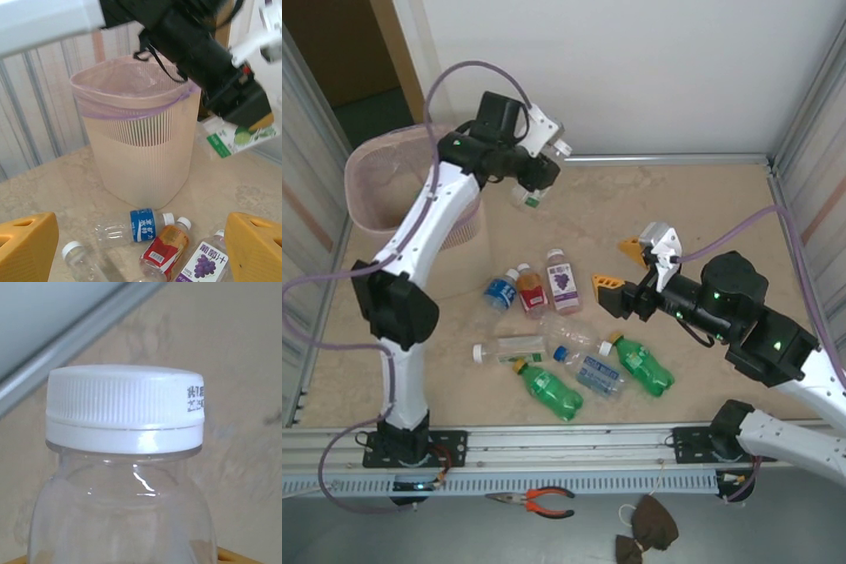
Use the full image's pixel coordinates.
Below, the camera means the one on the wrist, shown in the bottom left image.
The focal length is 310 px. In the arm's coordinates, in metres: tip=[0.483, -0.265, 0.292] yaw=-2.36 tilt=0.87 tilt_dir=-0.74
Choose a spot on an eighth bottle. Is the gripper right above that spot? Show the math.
Eighth bottle: pixel (124, 513)
Where the gripper would land: (118, 560)
Offset right in the image: about 0.003 m
Offset up in the image: about 0.007 m
Image right, in the arm's axes = (cos(yaw), sin(yaw)) = (cos(-2.36), sin(-2.36)) = (-0.710, -0.704)
Image up, in the arm's axes = (-sin(yaw), cos(yaw)) = (0.704, -0.710)
Move = offset right * image right + offset up * image up = 0.003 * (-0.710, -0.704) + 0.007 * (0.704, -0.710) = (0.003, -0.007) m
Goal = tip + move = (0.483, -0.265) + (0.003, -0.007) = (0.486, -0.272) m
Distance to move = sqrt(0.003^2 + (-0.007)^2) = 0.008 m
Lined up (within 0.02 m)? 0.008 < 0.02, so yes
